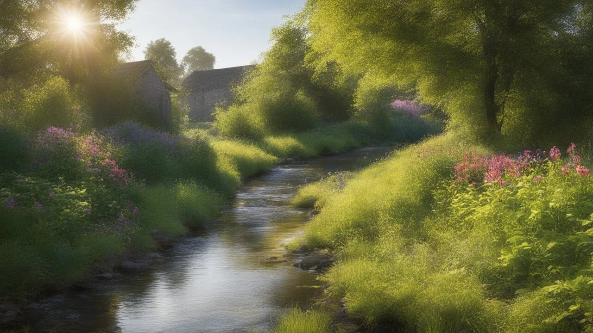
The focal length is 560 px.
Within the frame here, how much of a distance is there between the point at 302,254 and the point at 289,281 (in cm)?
220

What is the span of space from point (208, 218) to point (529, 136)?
12.6m

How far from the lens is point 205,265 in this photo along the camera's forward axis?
12.4m

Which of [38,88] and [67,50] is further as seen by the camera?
[67,50]

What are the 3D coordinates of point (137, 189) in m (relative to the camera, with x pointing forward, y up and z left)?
(15.87, -0.65, 4.51)

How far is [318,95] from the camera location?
2004 inches

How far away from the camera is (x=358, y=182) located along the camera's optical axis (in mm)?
18891

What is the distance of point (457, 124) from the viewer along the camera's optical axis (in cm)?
2672

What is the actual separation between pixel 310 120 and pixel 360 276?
119 feet

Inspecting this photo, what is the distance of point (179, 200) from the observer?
57.2 feet

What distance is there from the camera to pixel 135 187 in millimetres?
15891

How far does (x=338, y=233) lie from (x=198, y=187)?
26.7 feet

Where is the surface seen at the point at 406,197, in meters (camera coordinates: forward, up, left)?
(13.72, -0.75, -2.71)

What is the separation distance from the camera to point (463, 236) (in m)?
10.5

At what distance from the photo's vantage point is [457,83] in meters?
21.1

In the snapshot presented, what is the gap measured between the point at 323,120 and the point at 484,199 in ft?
135

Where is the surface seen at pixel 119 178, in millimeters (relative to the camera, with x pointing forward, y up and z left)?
(15781, -333, 4979)

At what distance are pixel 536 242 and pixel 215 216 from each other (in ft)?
38.5

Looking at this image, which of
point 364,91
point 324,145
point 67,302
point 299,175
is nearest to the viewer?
point 67,302

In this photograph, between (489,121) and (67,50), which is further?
(67,50)

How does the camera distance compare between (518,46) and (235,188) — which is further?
(235,188)

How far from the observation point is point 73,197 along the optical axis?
42.0 ft

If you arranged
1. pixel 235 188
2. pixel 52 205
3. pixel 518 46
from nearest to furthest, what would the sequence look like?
pixel 52 205 → pixel 518 46 → pixel 235 188
